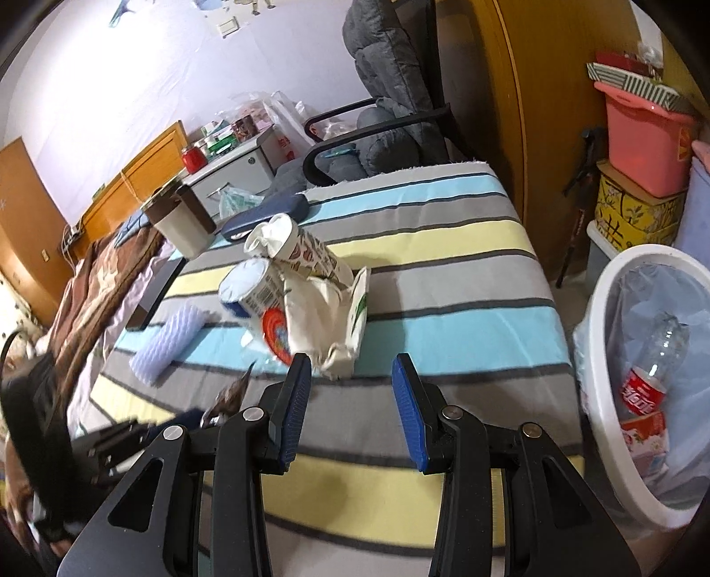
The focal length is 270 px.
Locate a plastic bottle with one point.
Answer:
[652,369]

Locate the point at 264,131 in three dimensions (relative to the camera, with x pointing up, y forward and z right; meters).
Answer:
(0.557, 0.789, -0.285)

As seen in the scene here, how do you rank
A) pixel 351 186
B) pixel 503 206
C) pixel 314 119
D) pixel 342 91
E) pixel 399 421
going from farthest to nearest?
pixel 342 91 > pixel 314 119 > pixel 351 186 > pixel 503 206 > pixel 399 421

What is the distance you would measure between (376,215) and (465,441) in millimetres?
268

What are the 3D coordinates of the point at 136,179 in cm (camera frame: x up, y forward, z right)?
(60.7, 103.1, -112.1)

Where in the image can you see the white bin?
(599, 355)

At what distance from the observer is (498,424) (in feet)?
0.393

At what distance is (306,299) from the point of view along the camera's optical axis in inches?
7.42

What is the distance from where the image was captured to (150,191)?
1.076 metres

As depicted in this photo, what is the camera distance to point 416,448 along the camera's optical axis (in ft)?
0.239

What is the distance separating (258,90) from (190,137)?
41.0 cm

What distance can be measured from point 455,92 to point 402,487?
0.813 metres

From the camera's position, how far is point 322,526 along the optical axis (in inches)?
4.41

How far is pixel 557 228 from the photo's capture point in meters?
0.541

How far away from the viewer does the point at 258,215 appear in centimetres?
36.8

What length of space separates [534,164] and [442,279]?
476 mm

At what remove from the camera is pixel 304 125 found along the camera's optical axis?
2.479 ft

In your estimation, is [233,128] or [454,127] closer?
[454,127]

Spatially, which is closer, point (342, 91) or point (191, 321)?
point (191, 321)
